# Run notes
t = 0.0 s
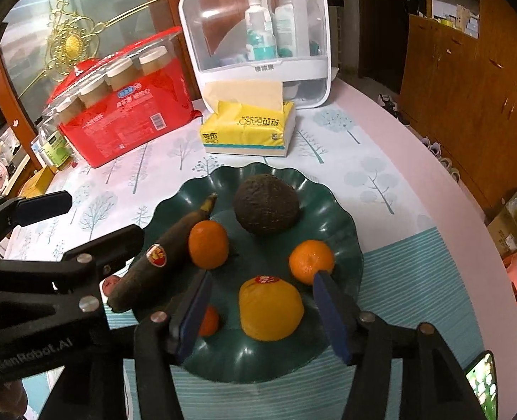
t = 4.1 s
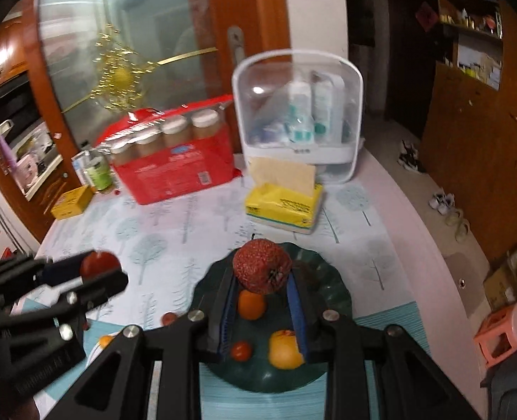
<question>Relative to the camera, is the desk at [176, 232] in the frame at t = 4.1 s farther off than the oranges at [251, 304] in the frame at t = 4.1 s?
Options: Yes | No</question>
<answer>Yes</answer>
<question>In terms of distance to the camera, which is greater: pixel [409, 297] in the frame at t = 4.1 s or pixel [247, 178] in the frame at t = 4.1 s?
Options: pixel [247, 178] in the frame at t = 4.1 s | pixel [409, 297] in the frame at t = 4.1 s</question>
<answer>pixel [247, 178] in the frame at t = 4.1 s</answer>
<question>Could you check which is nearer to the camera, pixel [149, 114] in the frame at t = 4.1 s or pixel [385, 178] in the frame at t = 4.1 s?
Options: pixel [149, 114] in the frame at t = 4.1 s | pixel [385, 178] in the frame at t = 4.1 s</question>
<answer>pixel [149, 114] in the frame at t = 4.1 s</answer>
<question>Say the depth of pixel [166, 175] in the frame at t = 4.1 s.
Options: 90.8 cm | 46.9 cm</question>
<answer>46.9 cm</answer>
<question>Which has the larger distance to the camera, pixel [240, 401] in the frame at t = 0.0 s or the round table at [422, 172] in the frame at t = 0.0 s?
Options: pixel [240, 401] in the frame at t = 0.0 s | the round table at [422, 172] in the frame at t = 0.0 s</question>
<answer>the round table at [422, 172] in the frame at t = 0.0 s</answer>
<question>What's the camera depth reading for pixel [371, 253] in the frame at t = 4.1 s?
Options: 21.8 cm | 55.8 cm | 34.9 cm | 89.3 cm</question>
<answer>34.9 cm</answer>
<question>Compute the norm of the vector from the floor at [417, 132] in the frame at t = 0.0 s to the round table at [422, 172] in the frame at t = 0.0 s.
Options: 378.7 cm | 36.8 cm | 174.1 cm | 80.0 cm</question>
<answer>174.1 cm</answer>
